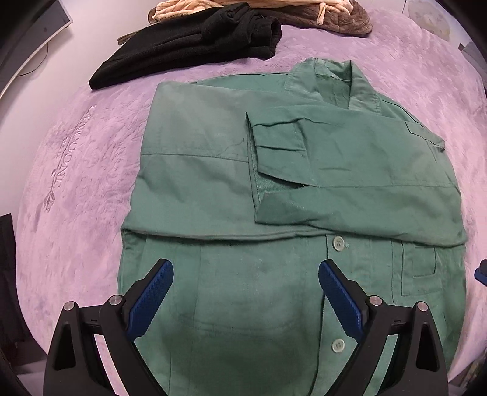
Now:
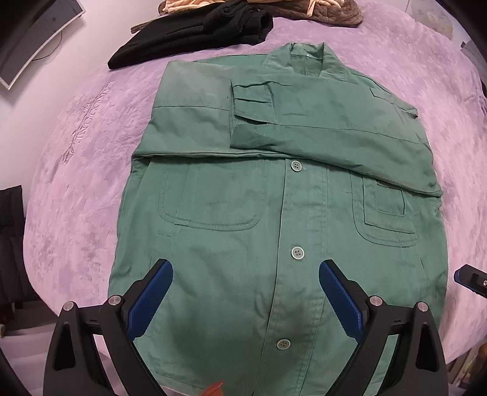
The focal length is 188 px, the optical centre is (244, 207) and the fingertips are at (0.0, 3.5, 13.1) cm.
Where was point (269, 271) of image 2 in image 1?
[310, 371]
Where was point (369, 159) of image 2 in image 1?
[412, 223]
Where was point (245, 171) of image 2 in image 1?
[278, 257]
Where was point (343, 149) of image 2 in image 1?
[389, 214]
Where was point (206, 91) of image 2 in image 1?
[213, 131]
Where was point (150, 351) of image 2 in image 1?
out of view
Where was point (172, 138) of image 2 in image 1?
[172, 205]
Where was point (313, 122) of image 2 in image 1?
[357, 179]
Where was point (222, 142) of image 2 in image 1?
[244, 214]
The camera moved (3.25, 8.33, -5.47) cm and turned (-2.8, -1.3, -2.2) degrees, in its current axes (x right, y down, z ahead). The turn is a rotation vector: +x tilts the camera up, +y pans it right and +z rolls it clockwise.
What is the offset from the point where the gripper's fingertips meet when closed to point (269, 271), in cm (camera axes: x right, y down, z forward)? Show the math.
Match in image 1: (310, 371)
Lens distortion: too large to triangulate
Depth by eye ≈ 17.9 cm
Right of the camera ≈ 2.5 cm
Down from the camera ≈ 6.4 cm
From the fingertips = (right, down, depth) − fingertips = (2.5, 6.4, 17.9) − (0.0, 3.5, 13.1) = (2.5, 2.9, 4.8) cm
Would closing now pinch that exact spot? no
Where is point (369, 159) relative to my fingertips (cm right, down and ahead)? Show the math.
Match in image 1: (412, 223)
Lens distortion: too large to triangulate
Depth by eye ≈ 21.3 cm
Right of the camera ≈ 17.4 cm
Down from the camera ≈ -6.6 cm
From the fingertips = (right, down, depth) − fingertips = (17.4, -6.6, 21.3) − (0.0, 3.5, 13.1) = (17.4, -10.1, 8.2) cm
Would closing now pinch that exact spot? no
